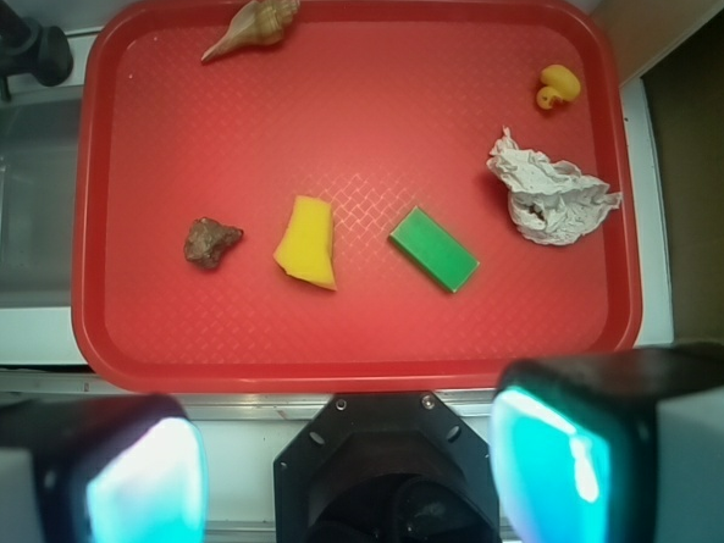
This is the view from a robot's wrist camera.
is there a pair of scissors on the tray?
no, there aren't any scissors on it.
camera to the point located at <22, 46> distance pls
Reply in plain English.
That's 26.9 centimeters.
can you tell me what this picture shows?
a red tray seen from above holding a seashell, a small brown lump, a yellow piece, a green block, a crumpled white paper and a small yellow object, with a gripper at the bottom edge.
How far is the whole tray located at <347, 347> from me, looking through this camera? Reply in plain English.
The depth is 28.6 centimeters.
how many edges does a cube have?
twelve edges
